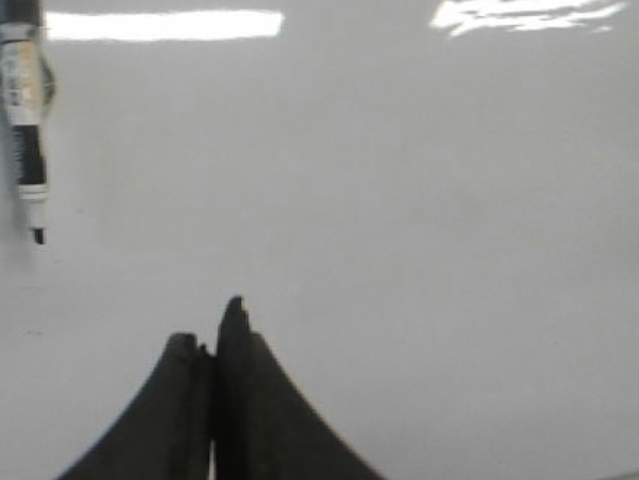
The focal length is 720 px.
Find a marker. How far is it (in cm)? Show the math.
Pixel: (24, 76)
Opposite edges: (2, 98), (51, 91)
Span in the image = √((51 − 2)² + (98 − 91)²) = 49 px
Actual span ≈ 2.3 cm
Distance = focal length × actual span ÷ span in the image = 720 × 2.3 ÷ 49 = 33.8 cm
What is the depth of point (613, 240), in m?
0.468
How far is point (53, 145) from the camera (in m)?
0.357
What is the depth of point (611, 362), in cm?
49.3
